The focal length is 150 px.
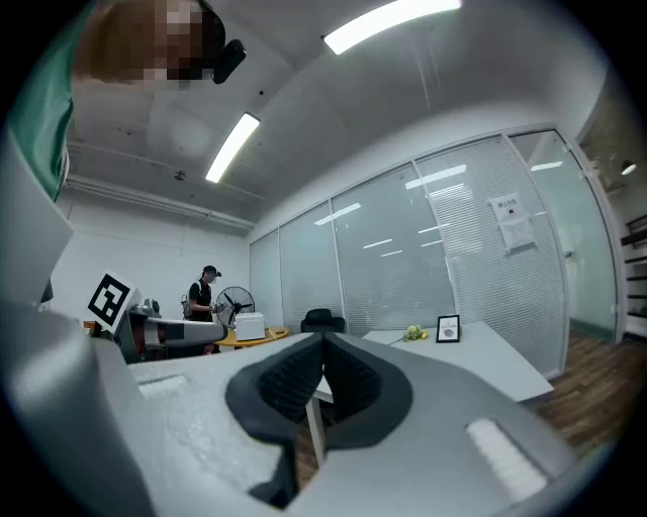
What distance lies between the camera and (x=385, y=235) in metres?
1.50

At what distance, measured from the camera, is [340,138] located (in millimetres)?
2056

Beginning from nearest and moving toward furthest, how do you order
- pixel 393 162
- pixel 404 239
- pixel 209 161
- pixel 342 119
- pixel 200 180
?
1. pixel 404 239
2. pixel 393 162
3. pixel 342 119
4. pixel 209 161
5. pixel 200 180

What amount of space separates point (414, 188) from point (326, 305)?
1.65 m

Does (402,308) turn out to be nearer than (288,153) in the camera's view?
Yes

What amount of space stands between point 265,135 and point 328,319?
303.8cm

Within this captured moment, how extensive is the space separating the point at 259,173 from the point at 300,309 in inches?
110.54

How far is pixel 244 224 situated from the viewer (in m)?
3.07

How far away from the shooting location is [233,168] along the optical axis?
2631 millimetres

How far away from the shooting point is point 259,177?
2958 mm

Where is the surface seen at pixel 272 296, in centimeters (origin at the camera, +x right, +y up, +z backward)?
(-86.5, -64.3, -246.6)

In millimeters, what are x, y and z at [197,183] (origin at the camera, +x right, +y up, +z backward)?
(-2667, 1594, -2495)

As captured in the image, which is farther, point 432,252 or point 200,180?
point 200,180

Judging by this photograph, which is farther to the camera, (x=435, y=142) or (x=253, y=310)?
(x=253, y=310)

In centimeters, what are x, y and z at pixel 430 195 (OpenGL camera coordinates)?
(104.6, 62.1, -126.3)

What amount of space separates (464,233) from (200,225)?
13.703 ft

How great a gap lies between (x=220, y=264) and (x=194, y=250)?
592mm

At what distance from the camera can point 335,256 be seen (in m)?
1.83

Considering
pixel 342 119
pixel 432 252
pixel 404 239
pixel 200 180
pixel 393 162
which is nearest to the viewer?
pixel 432 252

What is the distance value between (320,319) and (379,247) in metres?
0.99

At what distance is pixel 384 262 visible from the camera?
4.842 feet

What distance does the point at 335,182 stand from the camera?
200.5cm

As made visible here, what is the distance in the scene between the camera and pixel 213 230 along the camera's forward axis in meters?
2.86
